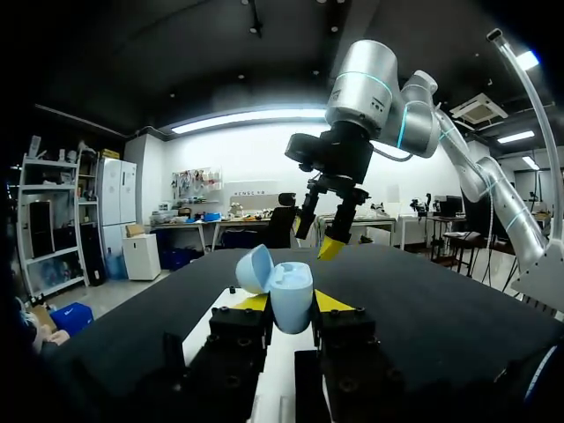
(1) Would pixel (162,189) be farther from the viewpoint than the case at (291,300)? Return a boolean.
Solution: true
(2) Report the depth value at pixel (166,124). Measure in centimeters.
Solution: The depth is 255.4 cm.
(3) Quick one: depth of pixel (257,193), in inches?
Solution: Estimated at 121.1 in.
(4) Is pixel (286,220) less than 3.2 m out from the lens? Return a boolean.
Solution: true
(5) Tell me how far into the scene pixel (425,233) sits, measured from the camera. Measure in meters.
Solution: Estimated at 2.948 m.
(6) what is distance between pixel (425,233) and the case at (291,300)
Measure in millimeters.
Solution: About 3802 mm, straight-line.
